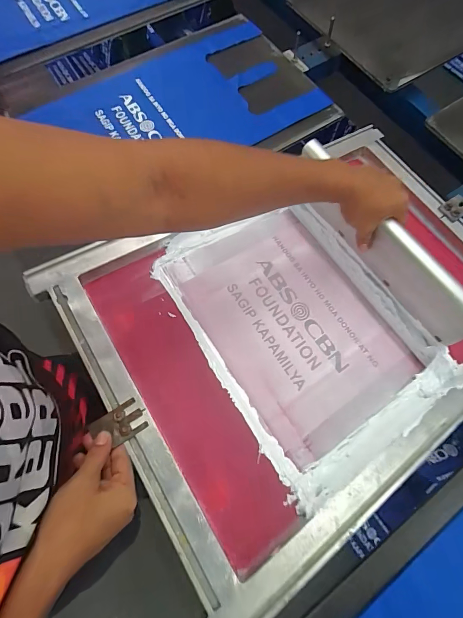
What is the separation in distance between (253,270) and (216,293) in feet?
0.229

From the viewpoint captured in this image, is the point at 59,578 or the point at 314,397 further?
the point at 314,397

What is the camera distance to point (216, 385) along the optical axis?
46.7 centimetres

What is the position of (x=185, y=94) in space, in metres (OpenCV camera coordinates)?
(-0.100, -0.488, 0.734)

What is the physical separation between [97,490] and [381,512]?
39.2 cm

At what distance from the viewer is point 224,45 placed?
75.2cm

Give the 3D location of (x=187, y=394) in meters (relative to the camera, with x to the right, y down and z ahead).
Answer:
(-0.054, 0.107, 0.464)

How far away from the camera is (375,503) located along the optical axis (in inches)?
16.00

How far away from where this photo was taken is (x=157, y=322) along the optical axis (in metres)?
0.492

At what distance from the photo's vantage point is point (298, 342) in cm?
49.6

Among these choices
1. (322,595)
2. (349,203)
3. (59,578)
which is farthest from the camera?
(322,595)

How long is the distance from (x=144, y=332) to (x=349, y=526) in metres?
0.340

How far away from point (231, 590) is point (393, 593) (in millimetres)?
293

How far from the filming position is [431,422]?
442 millimetres

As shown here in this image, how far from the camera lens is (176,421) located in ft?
1.483

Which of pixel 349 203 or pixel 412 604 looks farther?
pixel 412 604

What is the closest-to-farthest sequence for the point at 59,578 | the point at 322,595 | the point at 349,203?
the point at 59,578 → the point at 349,203 → the point at 322,595

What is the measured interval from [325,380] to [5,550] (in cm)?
36.6

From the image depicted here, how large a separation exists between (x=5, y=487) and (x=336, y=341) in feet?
1.315

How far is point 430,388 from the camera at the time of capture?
474 millimetres

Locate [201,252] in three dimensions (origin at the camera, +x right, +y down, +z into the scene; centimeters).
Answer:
(-4.5, -9.4, 53.6)

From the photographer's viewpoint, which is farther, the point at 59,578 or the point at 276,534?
the point at 276,534

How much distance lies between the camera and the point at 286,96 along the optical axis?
709 millimetres
